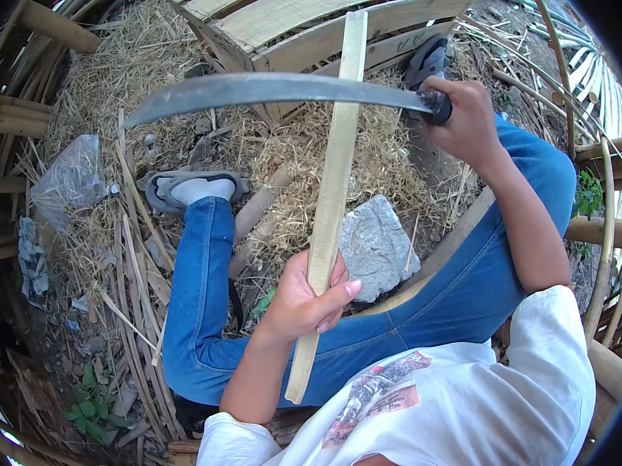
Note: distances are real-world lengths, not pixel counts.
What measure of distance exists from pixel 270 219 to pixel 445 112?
43.9 centimetres

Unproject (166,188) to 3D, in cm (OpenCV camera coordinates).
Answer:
(-35.7, -11.4, 50.9)

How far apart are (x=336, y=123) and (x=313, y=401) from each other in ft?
1.44

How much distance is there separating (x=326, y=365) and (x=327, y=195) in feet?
0.95

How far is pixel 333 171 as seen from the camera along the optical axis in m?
0.23

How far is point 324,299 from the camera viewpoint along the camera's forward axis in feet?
0.71

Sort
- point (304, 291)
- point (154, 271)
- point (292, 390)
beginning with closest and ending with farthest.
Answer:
1. point (304, 291)
2. point (292, 390)
3. point (154, 271)

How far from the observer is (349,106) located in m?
0.21

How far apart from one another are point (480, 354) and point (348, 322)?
0.860 feet

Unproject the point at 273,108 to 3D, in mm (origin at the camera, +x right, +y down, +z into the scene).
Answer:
(-66, -235, 401)

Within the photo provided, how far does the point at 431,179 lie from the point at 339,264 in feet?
1.64

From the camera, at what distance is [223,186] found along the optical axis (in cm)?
53.3

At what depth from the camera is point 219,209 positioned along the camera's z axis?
49.3cm

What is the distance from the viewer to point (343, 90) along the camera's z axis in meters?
0.16

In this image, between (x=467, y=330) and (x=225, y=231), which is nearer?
(x=467, y=330)

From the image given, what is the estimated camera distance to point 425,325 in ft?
1.11

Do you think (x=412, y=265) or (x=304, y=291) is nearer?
(x=304, y=291)

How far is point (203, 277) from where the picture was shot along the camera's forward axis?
0.42 m

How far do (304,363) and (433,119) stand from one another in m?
0.31

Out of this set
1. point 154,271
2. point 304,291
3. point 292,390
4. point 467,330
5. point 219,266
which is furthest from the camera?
point 154,271

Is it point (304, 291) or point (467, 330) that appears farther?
point (467, 330)

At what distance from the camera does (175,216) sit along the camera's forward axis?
2.073 ft

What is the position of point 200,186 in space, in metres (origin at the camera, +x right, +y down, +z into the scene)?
(-0.258, -0.112, 0.515)
